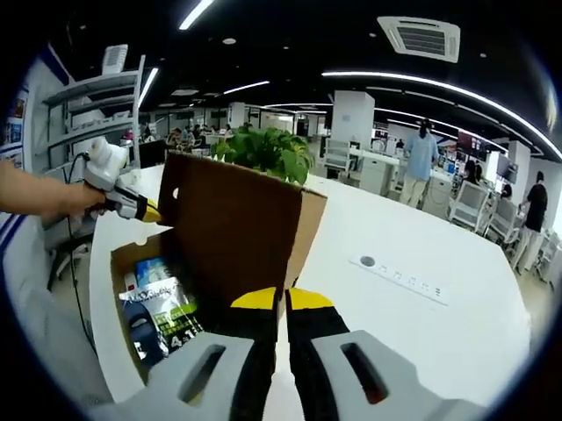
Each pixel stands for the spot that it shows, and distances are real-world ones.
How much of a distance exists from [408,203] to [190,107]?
22.715ft

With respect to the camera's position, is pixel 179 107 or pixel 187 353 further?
pixel 179 107

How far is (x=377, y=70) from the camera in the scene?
8.736 ft

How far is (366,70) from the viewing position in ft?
9.223

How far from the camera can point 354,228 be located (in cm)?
56.3

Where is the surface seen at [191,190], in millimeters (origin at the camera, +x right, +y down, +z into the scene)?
(-158, -29, 299)

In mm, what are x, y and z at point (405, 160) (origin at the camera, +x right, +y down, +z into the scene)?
(1809, -681, 2221)

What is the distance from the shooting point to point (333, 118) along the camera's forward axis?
509.9 centimetres

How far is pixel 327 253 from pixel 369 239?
16.0 cm

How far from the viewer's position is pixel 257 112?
5675 mm

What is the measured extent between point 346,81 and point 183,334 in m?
5.665

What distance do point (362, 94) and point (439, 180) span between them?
148.22 inches

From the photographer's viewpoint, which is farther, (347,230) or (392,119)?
(392,119)

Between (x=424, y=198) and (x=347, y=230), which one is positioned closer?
(x=347, y=230)

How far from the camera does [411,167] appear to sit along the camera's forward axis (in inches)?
79.48

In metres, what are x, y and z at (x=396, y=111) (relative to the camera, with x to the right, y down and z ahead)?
(3.783, -3.158, 4.659)

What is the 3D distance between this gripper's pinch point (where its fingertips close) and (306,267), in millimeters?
279

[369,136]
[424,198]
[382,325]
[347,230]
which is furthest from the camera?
[369,136]

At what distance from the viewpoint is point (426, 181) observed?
1962 millimetres

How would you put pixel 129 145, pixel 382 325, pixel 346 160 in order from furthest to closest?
pixel 346 160 → pixel 129 145 → pixel 382 325

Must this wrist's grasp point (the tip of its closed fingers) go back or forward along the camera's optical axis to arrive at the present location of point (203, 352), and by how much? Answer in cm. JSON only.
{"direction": "back", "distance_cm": 8.0}

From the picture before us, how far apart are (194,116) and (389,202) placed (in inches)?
267.53

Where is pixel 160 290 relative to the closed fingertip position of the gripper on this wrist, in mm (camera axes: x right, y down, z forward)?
(-198, 73, 91)

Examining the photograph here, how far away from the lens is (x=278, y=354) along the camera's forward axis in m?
0.206

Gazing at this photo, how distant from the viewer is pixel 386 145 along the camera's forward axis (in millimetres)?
4295

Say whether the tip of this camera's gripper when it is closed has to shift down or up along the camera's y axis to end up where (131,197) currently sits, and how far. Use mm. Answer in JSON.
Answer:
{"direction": "up", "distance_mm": 73}

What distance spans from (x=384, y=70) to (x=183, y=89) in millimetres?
5715
